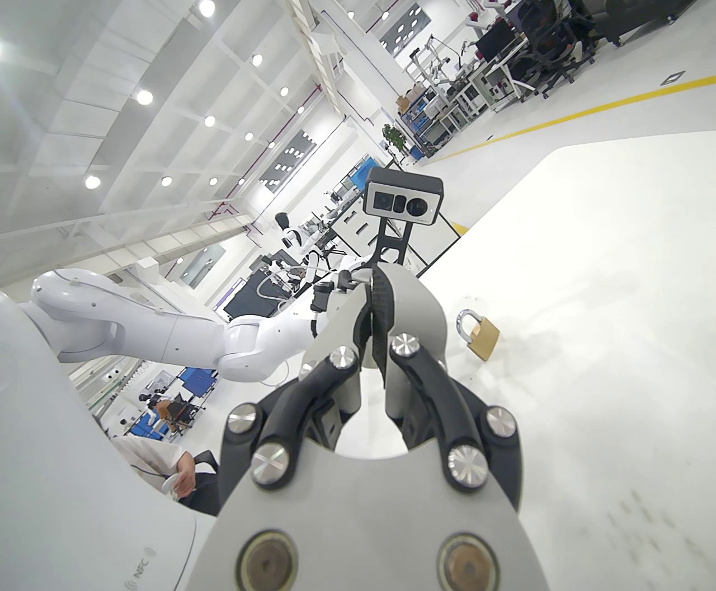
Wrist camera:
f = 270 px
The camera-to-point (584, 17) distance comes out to 8.4ft.
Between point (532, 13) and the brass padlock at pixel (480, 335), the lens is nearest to the brass padlock at pixel (480, 335).
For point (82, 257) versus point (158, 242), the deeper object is point (158, 242).
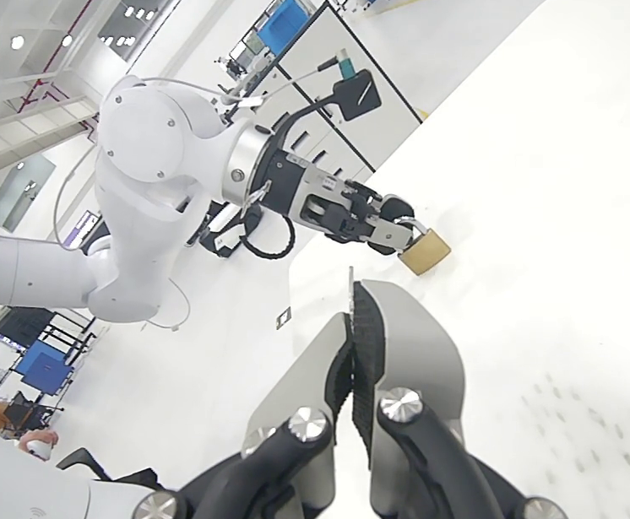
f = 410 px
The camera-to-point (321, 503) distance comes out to 0.3ft.
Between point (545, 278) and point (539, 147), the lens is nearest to point (545, 278).
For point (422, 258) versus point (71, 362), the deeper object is point (71, 362).
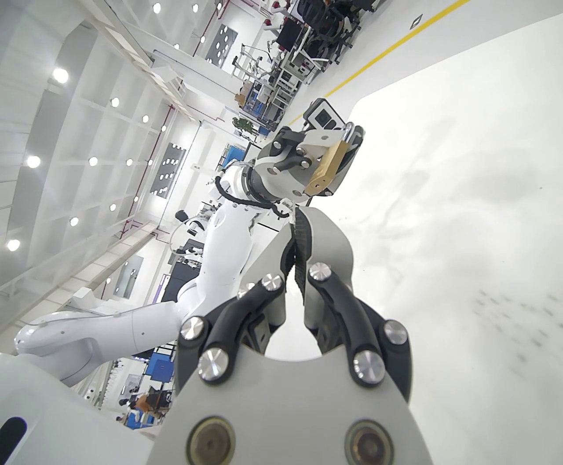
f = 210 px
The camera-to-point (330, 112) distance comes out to 0.9ft.
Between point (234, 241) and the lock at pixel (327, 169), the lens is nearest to the lock at pixel (327, 169).
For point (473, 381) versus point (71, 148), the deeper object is point (71, 148).
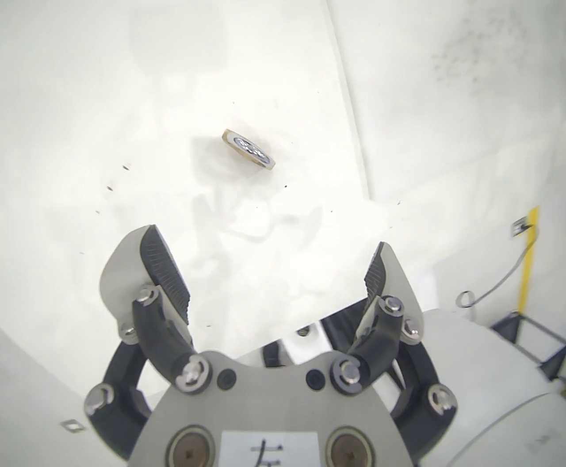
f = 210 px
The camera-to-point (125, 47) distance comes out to 0.5ft.
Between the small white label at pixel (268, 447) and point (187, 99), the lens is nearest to the small white label at pixel (268, 447).
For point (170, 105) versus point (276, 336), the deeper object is point (276, 336).
